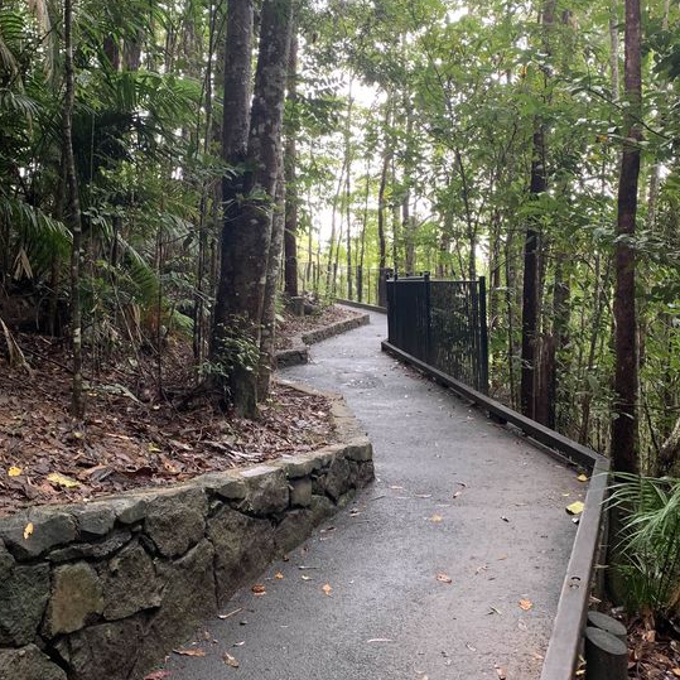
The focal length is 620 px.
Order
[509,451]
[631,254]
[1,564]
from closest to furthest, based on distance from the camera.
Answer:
[1,564] → [631,254] → [509,451]

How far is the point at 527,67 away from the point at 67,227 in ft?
18.6

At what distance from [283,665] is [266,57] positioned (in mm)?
4705

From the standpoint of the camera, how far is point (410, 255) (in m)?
20.9

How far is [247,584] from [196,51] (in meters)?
7.65

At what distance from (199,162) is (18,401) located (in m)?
2.14

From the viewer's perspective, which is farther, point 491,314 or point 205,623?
point 491,314

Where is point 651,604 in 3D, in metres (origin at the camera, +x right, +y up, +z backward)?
(1.96, -1.66, -3.96)

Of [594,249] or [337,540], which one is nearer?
[337,540]

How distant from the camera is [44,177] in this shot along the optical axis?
458 cm

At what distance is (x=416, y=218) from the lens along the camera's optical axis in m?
19.5

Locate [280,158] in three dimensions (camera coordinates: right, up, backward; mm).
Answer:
(-532, 1633, -5525)

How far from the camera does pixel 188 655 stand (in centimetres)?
302

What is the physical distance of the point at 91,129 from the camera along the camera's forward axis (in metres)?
4.33

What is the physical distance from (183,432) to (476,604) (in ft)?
7.32

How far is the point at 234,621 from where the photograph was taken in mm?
3324

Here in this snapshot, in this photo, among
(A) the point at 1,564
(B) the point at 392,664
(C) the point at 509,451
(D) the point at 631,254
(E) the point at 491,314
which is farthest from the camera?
(E) the point at 491,314

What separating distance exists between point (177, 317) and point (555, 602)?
4352 millimetres

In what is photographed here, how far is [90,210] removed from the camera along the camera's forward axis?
168 inches

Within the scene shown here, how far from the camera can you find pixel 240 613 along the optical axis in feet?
11.1

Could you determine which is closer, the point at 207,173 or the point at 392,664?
the point at 392,664

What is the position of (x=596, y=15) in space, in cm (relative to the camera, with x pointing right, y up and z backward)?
(259, 328, -615)

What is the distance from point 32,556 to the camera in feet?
7.90
